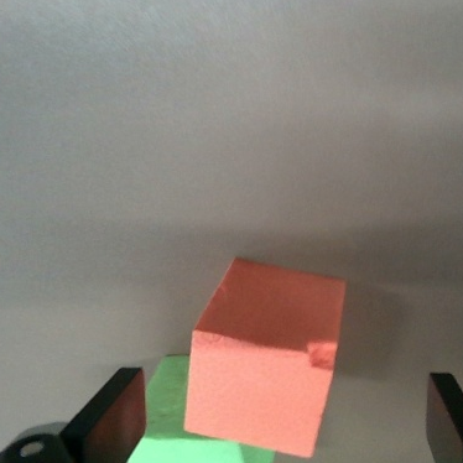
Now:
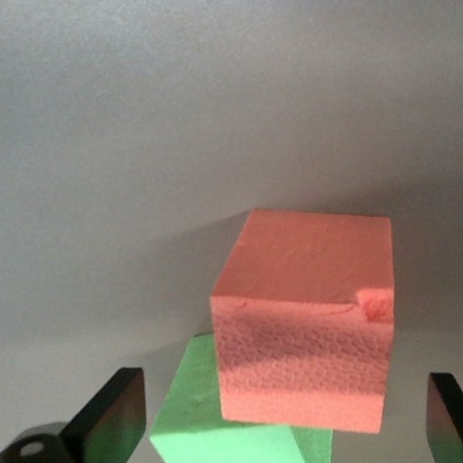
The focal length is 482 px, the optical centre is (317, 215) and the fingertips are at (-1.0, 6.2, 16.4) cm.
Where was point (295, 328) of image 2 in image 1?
[255, 364]
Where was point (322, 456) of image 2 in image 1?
out of view
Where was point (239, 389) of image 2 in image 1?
[202, 407]
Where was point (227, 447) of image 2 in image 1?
[182, 455]
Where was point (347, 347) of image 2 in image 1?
[294, 384]
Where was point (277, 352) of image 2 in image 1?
[238, 381]
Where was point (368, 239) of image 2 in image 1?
[324, 298]
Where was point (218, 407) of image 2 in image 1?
[181, 420]
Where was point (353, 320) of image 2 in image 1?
[301, 363]
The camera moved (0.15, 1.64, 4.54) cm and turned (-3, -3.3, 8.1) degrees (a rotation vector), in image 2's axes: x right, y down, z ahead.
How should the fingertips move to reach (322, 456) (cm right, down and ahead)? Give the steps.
Match in image 1: out of view, so can't triangulate
Depth by eye: about 21.6 cm
Right of the camera = (x - centre x) * depth / focal length = (322 - 317) * 21.6 / 482 = 0.2 cm
Down from the camera = (y - centre y) * depth / focal length = (456 - 215) * 21.6 / 482 = 10.8 cm
From the fingertips = (right, down, depth) - fingertips = (0.2, 10.8, 21.6) - (-1.0, 6.2, 16.4) = (1.2, 4.6, 5.2) cm
If I closed now, would that point be between the fingertips? no
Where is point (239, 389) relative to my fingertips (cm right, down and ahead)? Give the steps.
Match in image 1: (202, 407)
Lens distortion: small
Without the rotation = (202, 407) rotated by (3, 3.3, -8.1) degrees = (258, 388)
Shift in x = 258 - 239 = 19 px
Pixels from centre = 258 - 317 = -59 px
Depth = (focal length * move right - pixels from centre * move ahead) / shift = (482 * 0.15 - (-59) * 4.54) / 19 = (72.3 - (-267.86)) / 19 = 340.16 / 19 = 17.9 cm
Right of the camera = (x - centre x) * depth / focal length = (239 - 317) * 17.9 / 482 = -2.9 cm
Down from the camera = (y - centre y) * depth / focal length = (389 - 215) * 17.9 / 482 = 6.5 cm
From the fingertips = (right, down, depth) - fingertips = (-2.9, 6.5, 17.9) - (-1.0, 6.2, 16.4) = (-1.9, 0.3, 1.5) cm
If I closed now, would that point be between the fingertips? maybe
